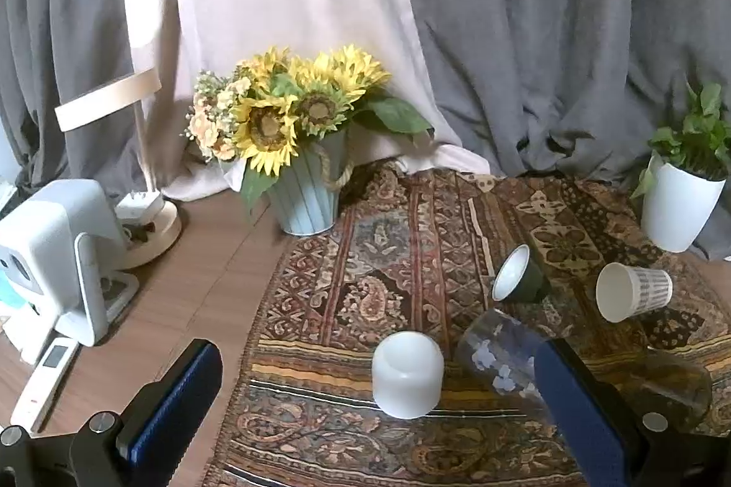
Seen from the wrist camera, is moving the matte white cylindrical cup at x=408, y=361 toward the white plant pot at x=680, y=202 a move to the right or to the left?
right

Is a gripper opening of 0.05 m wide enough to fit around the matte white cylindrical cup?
nope

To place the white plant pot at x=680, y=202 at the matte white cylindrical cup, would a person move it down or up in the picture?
down

